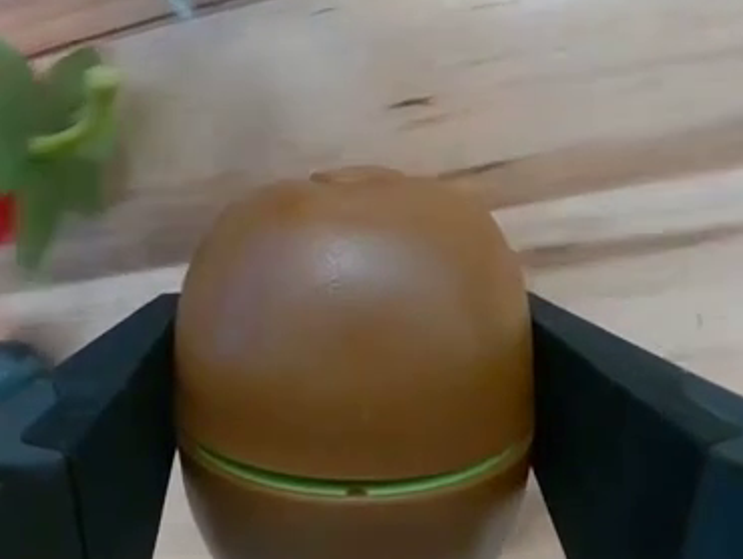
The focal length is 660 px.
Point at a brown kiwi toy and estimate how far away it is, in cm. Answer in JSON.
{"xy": [352, 358], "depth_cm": 7.8}
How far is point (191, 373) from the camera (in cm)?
8.5
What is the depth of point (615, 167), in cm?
11.6
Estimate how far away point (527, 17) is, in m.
0.110
